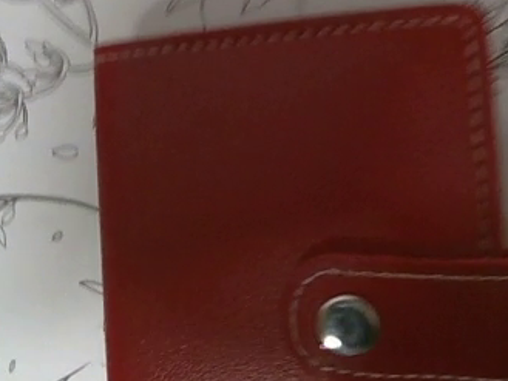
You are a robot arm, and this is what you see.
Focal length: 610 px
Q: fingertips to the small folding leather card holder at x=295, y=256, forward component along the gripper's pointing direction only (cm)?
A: 1.8cm
